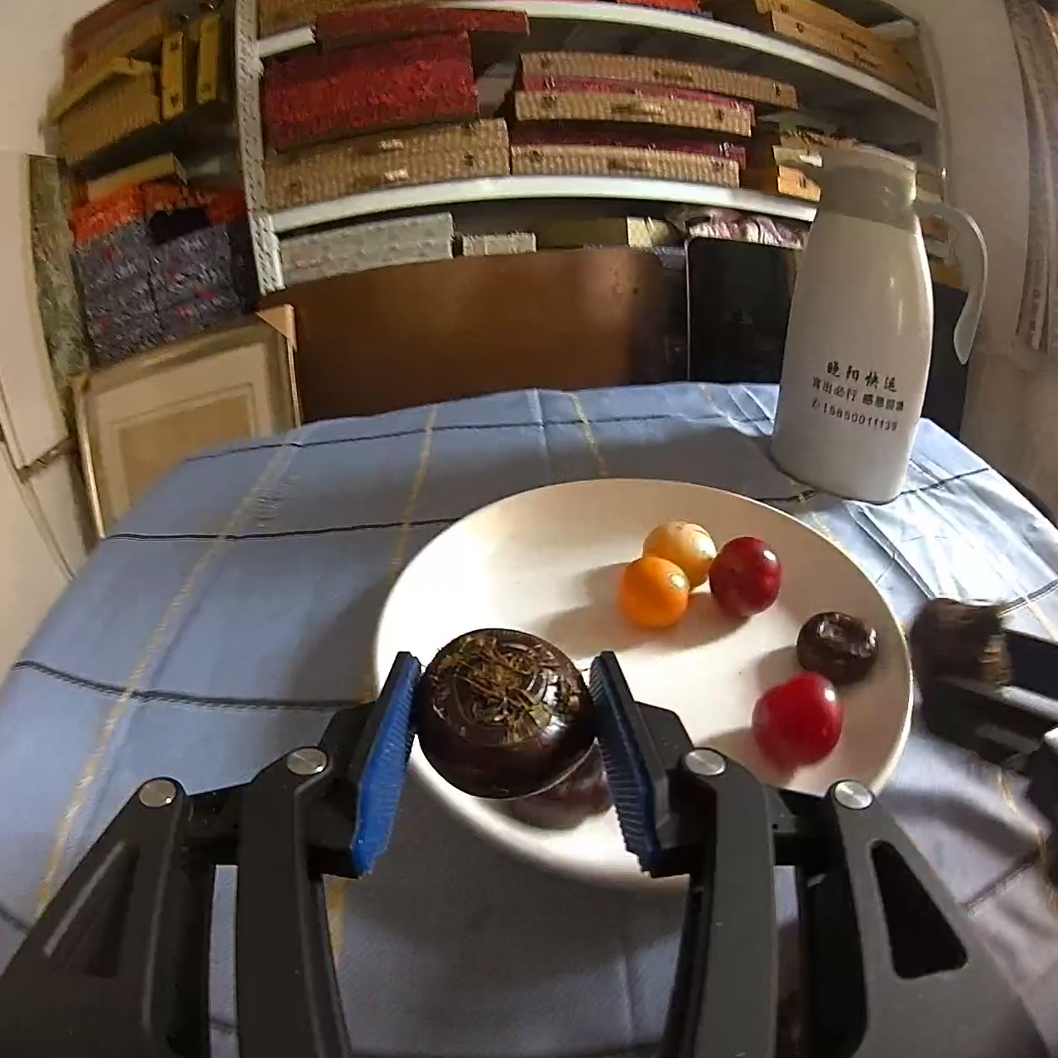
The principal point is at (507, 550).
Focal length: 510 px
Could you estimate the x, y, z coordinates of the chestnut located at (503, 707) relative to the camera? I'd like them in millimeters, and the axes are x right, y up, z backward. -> (0, -34, -102)
